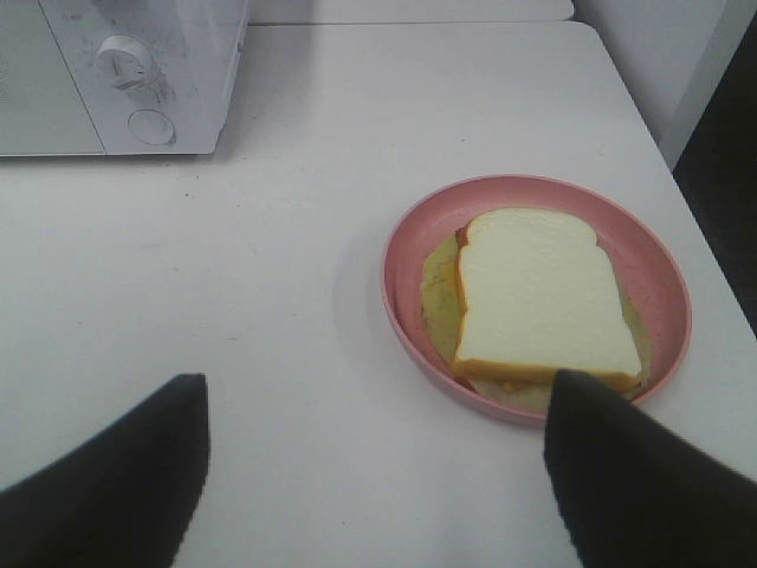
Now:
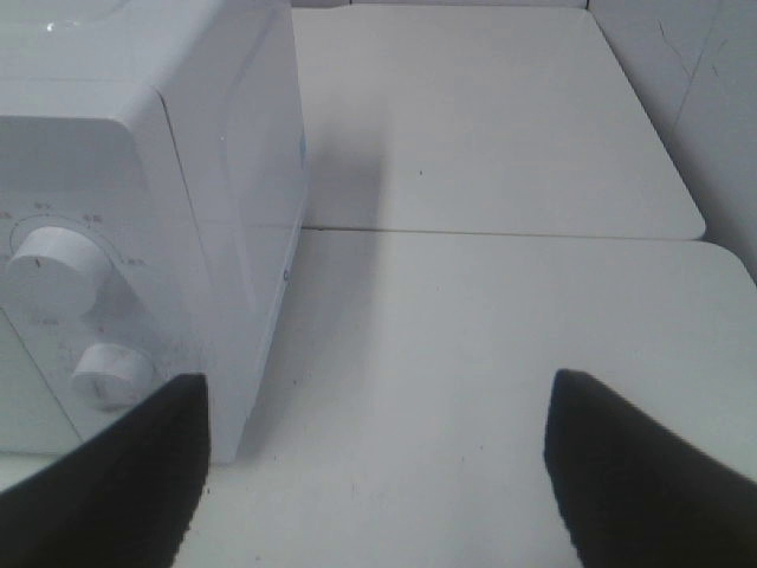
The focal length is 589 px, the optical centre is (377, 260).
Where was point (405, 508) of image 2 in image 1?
[339, 179]
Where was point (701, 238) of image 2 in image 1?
[571, 18]
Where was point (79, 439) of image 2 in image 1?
[98, 137]
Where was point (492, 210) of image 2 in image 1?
[408, 5]
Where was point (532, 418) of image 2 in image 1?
[431, 130]
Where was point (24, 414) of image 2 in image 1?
[56, 114]
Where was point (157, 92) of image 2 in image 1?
out of view
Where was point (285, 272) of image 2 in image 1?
[239, 45]
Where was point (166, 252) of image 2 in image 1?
out of view
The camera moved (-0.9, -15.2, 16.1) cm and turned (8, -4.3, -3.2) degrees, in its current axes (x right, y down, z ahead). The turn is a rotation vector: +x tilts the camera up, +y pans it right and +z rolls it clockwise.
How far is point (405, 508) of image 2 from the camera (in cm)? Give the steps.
In image 1: (339, 179)
Lens distortion: small
Without the rotation = (339, 179) rotated by (-8, 4.3, 3.2) degrees = (386, 261)
Shift in y = 261 − 508 = -247 px
Pixels from centre = 261 − 260 = 1 px
Depth = (focal length × move down − pixels from centre × move ahead) ÷ shift = (589 × (-15.2) − 1 × 16.1) ÷ (-247) = (-8952.8 − 16.1) ÷ (-247) = -8968.9 ÷ (-247) = 36.3 cm
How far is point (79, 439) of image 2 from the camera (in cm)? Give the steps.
In image 1: (98, 137)
Lens distortion: small
Without the rotation = (98, 137) rotated by (-8, 4.3, 3.2) degrees = (160, 210)
Shift in y = 210 − 439 = -229 px
Pixels from centre = 210 − 260 = -50 px
Depth = (focal length × move down − pixels from centre × move ahead) ÷ shift = (589 × (-15.2) − (-50) × 16.1) ÷ (-229) = (-8952.8 − (-805)) ÷ (-229) = -8147.8 ÷ (-229) = 35.6 cm
